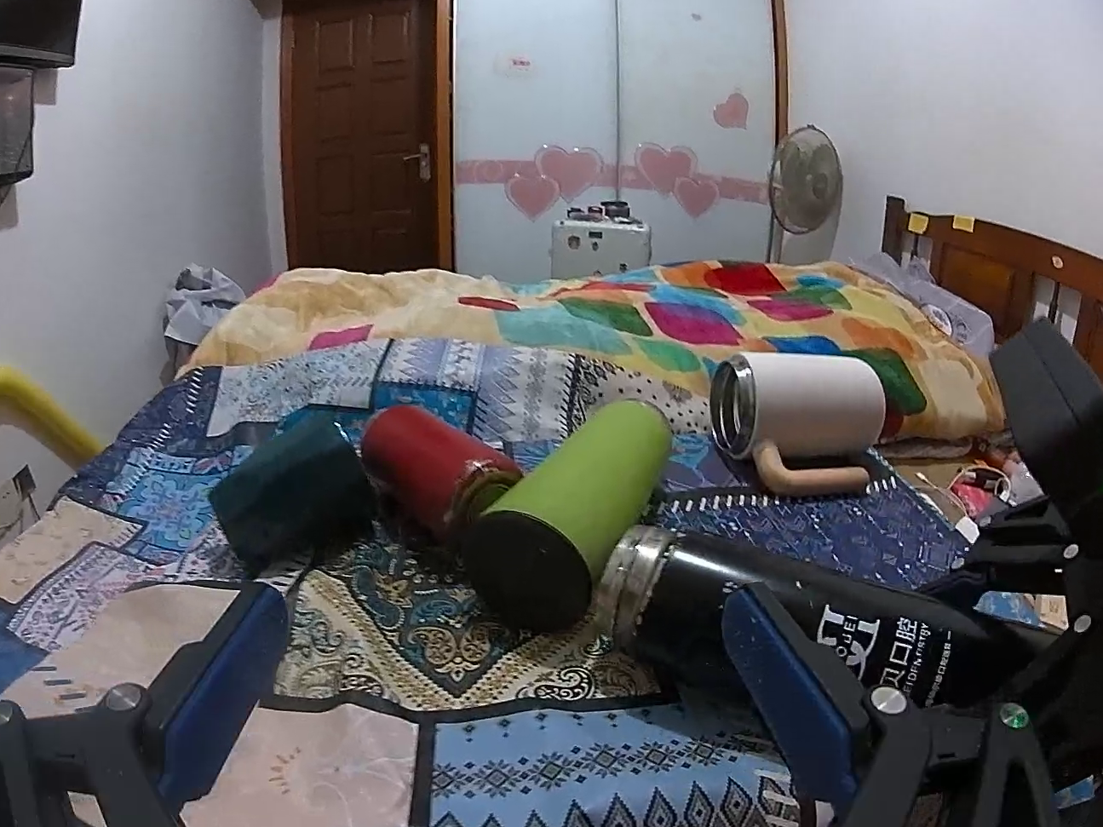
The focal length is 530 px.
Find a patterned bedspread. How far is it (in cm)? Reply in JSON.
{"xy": [548, 816], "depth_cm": 14.3}
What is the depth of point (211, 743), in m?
0.068
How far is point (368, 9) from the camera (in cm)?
202.2
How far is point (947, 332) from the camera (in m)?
0.899
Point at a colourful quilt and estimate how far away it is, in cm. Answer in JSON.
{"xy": [676, 313], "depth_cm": 86.4}
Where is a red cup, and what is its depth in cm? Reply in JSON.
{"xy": [436, 477], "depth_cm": 27.7}
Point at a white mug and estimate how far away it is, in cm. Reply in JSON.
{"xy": [803, 399], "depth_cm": 34.1}
